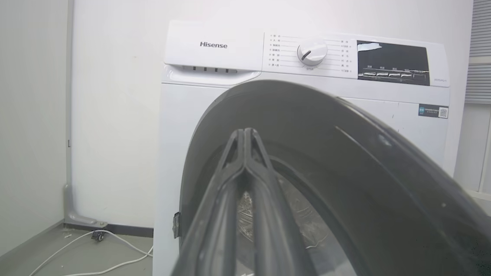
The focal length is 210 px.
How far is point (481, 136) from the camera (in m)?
1.308
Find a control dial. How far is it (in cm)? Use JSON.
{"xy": [311, 52], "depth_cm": 41.1}
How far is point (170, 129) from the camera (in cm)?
42.9
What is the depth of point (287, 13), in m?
0.994
